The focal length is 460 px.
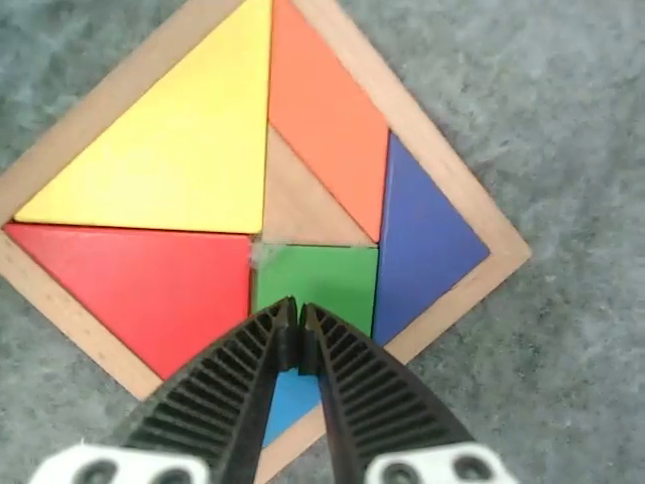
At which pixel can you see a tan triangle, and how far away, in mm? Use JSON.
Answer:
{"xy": [297, 208], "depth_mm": 145}

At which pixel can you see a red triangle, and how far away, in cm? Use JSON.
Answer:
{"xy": [141, 287], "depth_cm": 14.5}

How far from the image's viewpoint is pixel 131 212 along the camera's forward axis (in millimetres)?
142

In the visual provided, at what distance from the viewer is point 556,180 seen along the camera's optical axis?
6.07 inches

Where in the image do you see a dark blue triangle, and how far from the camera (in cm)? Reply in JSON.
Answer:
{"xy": [423, 237], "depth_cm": 14.9}

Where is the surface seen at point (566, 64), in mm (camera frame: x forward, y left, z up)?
(148, -80, 56)

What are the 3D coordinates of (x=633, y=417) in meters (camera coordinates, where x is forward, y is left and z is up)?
(0.170, -0.118, -0.068)

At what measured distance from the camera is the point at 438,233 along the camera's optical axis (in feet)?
0.49

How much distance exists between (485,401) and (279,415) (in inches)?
2.89

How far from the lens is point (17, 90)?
138 mm

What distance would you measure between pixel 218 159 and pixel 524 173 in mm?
100

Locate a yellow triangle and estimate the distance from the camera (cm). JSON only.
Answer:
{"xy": [170, 152], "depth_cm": 14.1}

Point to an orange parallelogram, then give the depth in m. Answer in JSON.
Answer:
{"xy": [323, 110], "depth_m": 0.142}

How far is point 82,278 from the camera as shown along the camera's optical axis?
0.468 feet

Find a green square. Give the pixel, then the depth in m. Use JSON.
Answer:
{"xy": [328, 277], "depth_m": 0.148}

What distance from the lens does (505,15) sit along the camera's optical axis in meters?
0.14

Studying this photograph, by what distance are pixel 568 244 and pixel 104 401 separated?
0.17 meters

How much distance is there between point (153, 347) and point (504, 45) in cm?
14.7

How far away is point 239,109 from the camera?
0.460 feet

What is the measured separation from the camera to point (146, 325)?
0.15 metres
